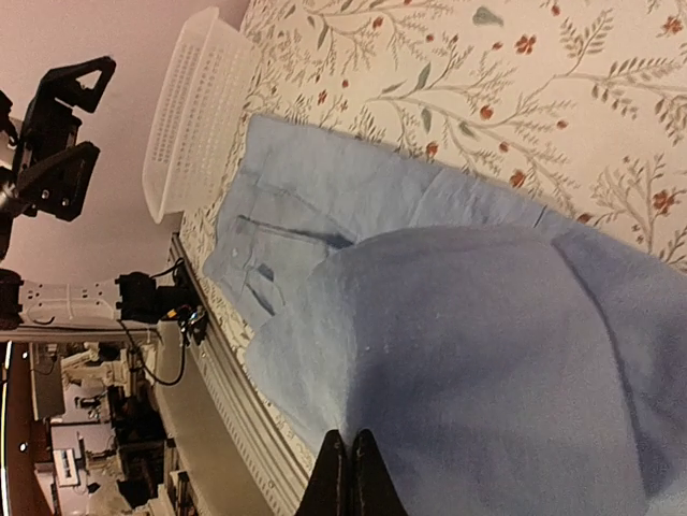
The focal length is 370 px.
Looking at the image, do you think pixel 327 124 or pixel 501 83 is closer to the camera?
pixel 501 83

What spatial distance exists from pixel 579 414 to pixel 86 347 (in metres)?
1.573

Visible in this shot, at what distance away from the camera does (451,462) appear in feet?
0.428

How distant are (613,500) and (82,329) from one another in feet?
3.411

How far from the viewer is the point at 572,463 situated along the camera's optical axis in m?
0.148

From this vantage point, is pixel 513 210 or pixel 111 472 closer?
pixel 513 210

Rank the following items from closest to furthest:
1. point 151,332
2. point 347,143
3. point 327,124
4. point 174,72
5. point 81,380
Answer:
point 347,143
point 327,124
point 174,72
point 151,332
point 81,380

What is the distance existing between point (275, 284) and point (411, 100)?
0.247 m

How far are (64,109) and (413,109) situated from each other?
32.8 cm

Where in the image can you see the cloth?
(483, 356)

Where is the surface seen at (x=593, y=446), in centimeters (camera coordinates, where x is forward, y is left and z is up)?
(14.7, -13.2, -10.2)

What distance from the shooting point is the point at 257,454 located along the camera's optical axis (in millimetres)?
466

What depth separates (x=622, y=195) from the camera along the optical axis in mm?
166

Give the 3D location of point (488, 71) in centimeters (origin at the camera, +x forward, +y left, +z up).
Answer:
(23.2, -10.5, 13.5)

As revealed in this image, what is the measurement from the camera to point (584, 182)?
18.4 cm

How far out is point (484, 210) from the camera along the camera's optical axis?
0.224 metres

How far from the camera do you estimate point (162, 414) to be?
0.932 metres

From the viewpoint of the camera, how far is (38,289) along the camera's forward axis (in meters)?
0.474
